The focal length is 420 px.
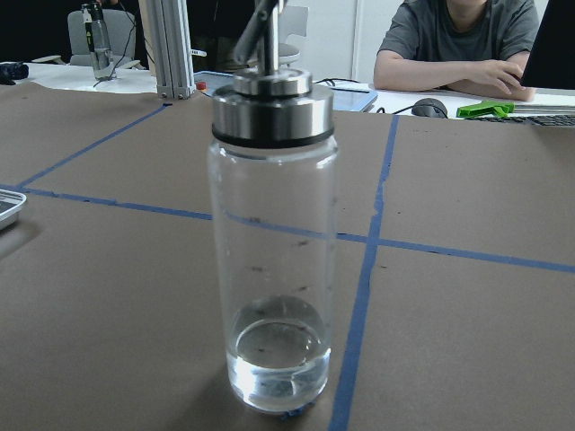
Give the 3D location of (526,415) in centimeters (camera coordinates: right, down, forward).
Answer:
(13.1, 11.1, 22.7)

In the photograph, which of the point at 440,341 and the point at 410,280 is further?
the point at 410,280

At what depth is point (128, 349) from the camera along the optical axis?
265 mm

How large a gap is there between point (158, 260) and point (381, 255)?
18.8 centimetres

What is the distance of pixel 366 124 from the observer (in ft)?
2.19

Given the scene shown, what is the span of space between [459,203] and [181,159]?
0.34m

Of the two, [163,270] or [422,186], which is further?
[422,186]

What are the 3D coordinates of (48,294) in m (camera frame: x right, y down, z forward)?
(-0.180, 0.060, 0.310)

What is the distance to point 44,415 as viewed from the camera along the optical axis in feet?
0.74

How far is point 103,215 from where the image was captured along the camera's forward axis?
413mm

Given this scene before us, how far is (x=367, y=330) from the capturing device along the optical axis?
280 mm

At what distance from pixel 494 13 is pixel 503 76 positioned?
0.718 ft

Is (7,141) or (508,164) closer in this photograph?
(508,164)

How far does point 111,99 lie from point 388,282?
68.0 cm

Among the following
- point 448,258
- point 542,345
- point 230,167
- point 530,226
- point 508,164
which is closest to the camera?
point 230,167

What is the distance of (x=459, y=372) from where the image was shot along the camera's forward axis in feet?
0.83

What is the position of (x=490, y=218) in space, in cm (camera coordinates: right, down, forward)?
(19.9, 0.4, 41.1)

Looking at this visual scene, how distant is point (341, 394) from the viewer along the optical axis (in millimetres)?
237

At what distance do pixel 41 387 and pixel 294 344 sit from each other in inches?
6.09

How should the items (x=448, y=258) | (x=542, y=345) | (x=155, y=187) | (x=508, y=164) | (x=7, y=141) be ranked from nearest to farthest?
(x=542, y=345), (x=448, y=258), (x=155, y=187), (x=508, y=164), (x=7, y=141)

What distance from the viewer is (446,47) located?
1.27 metres

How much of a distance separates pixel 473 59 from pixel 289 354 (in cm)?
131.1

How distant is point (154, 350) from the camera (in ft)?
0.87
